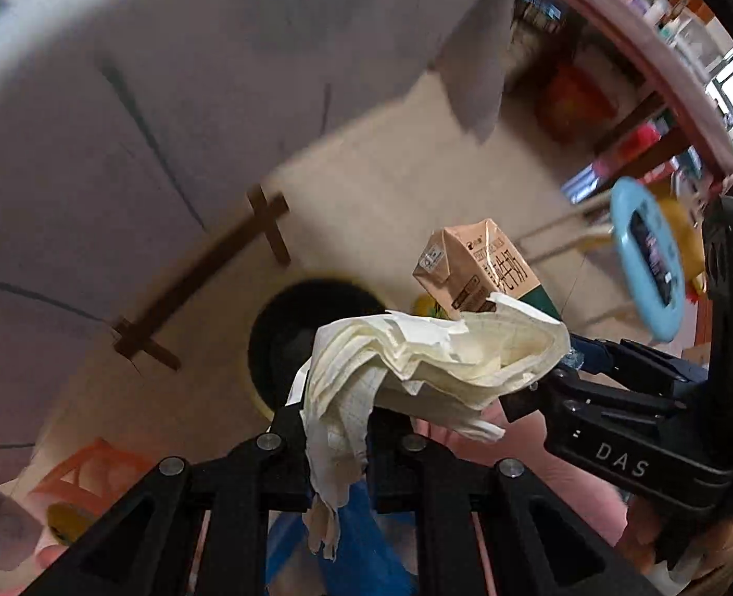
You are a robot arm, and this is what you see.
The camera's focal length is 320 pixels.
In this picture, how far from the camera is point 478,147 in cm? 99.5
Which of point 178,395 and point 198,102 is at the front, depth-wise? point 198,102
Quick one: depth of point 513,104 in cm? 114.3
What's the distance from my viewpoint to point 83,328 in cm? 13.9
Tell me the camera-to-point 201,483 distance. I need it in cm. 6.0
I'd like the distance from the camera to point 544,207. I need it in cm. 101.7
